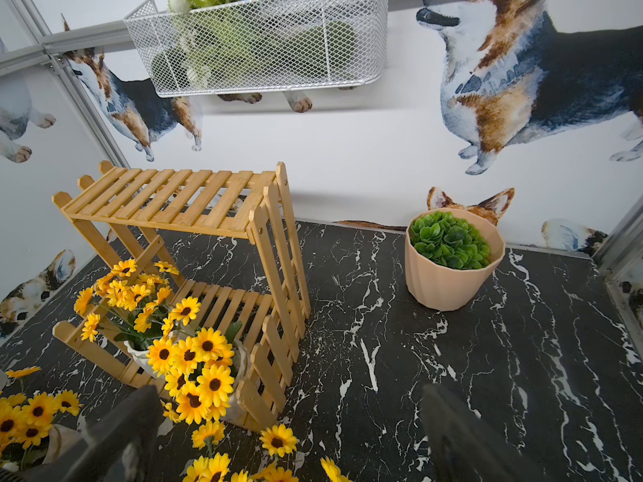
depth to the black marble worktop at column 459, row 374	43 centimeters
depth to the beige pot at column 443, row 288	44 centimeters
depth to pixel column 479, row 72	45 centimeters
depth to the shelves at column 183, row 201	30 centimeters
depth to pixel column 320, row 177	65 centimeters
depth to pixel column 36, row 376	45 centimeters
